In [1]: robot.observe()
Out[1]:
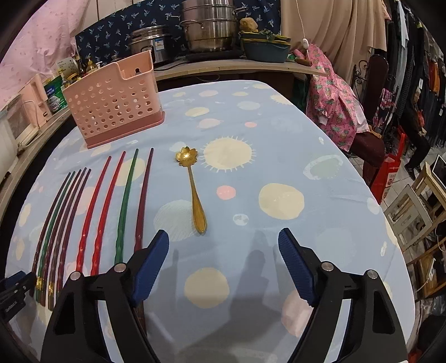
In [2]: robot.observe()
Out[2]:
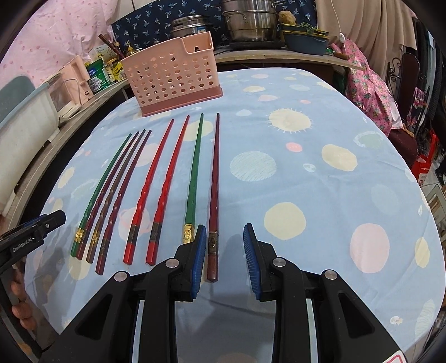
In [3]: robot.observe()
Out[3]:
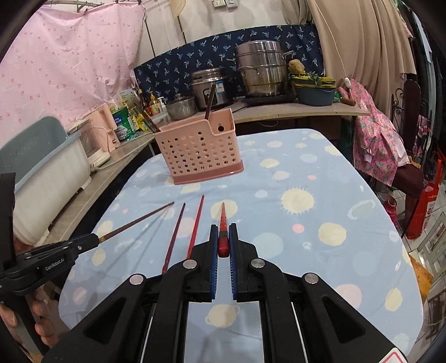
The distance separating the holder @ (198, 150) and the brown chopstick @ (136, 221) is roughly 8.6 in.
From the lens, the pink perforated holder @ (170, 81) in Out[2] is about 11.1 in away.
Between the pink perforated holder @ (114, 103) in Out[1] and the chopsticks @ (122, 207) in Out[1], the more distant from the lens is the pink perforated holder.
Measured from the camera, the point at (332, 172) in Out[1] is 7.3 in away.
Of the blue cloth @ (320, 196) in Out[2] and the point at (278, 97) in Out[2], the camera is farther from the point at (278, 97) in Out[2].
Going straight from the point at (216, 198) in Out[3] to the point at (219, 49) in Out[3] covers 44.6 in.
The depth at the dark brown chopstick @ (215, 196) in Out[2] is 6.4 in.
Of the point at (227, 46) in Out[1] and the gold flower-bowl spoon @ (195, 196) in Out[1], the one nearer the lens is the gold flower-bowl spoon @ (195, 196) in Out[1].
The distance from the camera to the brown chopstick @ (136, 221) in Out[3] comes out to 14.0 in.
